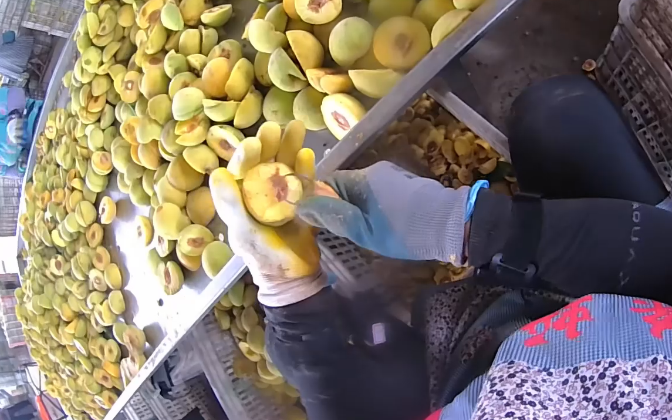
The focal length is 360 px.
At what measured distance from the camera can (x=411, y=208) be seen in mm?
268

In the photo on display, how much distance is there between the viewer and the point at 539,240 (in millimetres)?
230

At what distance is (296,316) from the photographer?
1.107 feet

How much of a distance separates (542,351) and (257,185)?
0.259 meters

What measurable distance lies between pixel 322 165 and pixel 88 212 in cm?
75.5

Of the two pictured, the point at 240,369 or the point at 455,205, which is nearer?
the point at 455,205

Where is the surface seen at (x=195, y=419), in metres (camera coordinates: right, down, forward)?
(-0.478, 0.676, 0.961)

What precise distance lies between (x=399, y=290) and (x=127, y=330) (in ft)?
1.948

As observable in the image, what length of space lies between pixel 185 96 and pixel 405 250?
39.1cm

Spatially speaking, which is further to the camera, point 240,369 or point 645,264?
point 240,369

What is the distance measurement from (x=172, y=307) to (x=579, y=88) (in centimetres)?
70.9

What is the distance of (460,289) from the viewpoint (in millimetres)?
428

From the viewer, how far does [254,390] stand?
857mm

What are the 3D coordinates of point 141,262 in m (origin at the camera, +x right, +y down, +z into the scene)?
(-0.410, 0.114, 0.673)

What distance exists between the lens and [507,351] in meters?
0.211

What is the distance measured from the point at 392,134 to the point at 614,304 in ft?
1.695

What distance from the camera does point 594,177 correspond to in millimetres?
232

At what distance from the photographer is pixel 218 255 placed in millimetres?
509

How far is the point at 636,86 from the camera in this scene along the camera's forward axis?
45.4 centimetres

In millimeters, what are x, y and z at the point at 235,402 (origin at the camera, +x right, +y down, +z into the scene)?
(-262, 473, 778)
